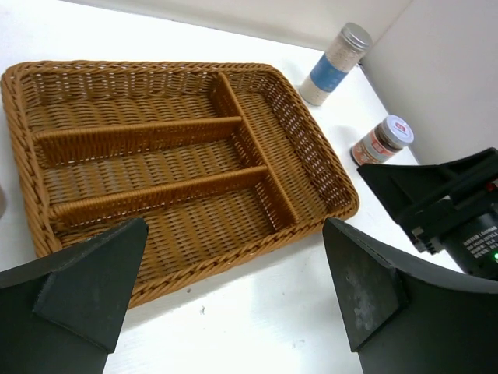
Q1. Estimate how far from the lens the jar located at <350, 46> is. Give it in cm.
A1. Approx. 51.9 centimetres

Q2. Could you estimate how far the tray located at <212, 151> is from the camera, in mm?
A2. Approx. 449 millimetres

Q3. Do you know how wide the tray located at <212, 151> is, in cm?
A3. Approx. 39.8 centimetres

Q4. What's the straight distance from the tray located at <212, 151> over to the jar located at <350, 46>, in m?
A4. Approx. 0.308 metres

